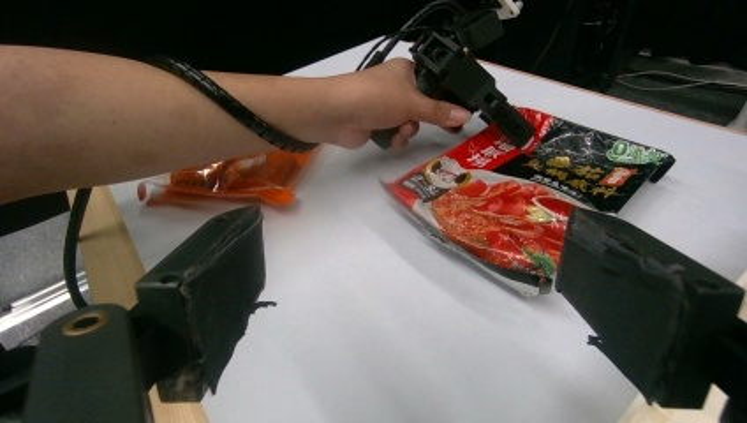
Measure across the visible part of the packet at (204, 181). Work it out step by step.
True span ≈ 16.3 cm
Endpoints: (139, 184), (297, 177)
Apparent span = √((297 - 139)² + (184 - 177)²) = 158 px
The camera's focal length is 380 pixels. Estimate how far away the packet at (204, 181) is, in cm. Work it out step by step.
Depth = focal length · true span / apparent span = 380 · 16.3 / 158 = 39.2 cm
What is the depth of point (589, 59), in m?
1.637
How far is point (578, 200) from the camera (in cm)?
29.1
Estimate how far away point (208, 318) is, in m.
0.068
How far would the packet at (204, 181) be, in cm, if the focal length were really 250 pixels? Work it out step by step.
Depth = focal length · true span / apparent span = 250 · 16.3 / 158 = 25.8 cm
